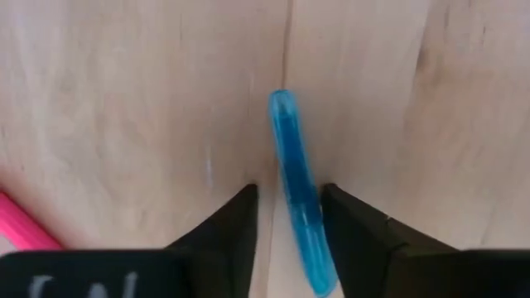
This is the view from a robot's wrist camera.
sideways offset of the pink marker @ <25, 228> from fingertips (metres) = left 0.103
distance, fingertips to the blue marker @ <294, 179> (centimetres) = 1.6
